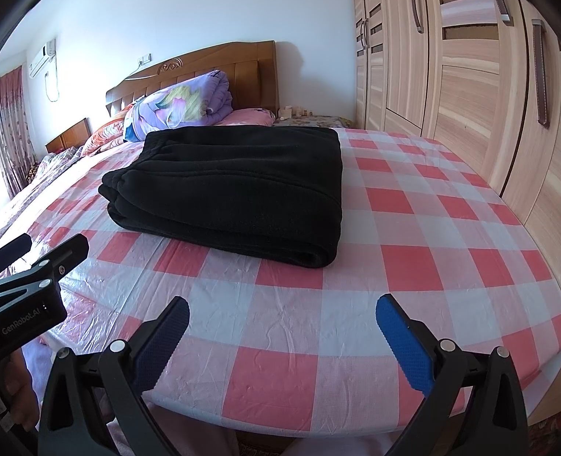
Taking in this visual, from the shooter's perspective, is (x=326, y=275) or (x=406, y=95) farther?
(x=406, y=95)

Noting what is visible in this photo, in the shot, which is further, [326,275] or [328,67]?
[328,67]

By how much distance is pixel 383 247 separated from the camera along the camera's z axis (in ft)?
0.683

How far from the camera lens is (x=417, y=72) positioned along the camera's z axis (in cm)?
52.1

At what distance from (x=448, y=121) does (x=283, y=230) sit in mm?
578

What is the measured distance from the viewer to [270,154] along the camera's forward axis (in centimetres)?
25.5

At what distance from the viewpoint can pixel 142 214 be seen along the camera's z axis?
0.725 ft

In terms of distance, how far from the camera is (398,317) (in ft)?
0.254

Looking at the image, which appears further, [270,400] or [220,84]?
[220,84]

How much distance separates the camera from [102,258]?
23.0cm

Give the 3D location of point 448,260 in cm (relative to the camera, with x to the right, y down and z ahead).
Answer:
(17.3, 3.2, 18.5)

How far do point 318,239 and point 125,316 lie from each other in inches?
7.56

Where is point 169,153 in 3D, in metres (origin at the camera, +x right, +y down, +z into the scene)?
(-0.159, -0.107, 0.284)

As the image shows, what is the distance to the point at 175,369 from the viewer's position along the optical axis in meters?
0.130

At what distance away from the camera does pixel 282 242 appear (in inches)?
7.06

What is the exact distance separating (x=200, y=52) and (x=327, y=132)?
5.815 feet

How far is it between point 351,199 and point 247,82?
1602mm
